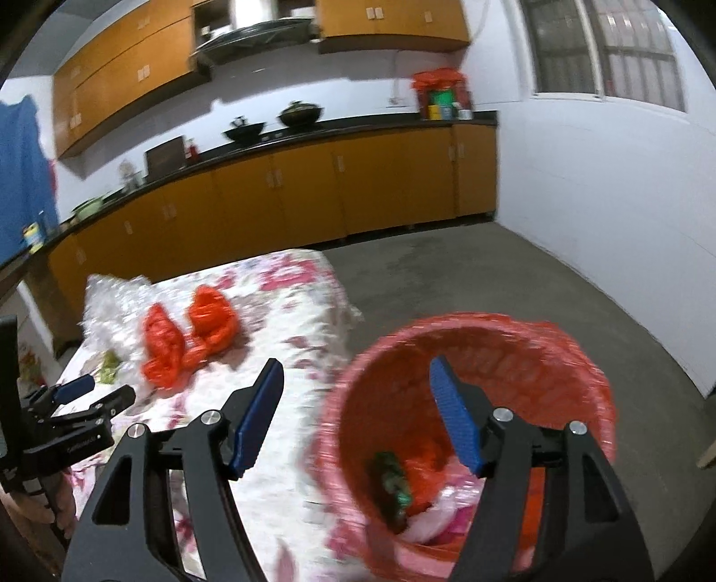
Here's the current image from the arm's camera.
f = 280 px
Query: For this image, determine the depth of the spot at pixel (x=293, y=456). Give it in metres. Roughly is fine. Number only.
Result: 0.2
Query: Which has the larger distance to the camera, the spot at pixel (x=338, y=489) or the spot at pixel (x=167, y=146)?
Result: spot at pixel (x=167, y=146)
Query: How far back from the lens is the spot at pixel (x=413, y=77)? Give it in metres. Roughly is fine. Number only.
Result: 1.7
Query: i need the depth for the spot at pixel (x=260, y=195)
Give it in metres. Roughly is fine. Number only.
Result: 1.6
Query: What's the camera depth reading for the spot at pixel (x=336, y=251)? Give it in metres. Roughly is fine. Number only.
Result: 1.8
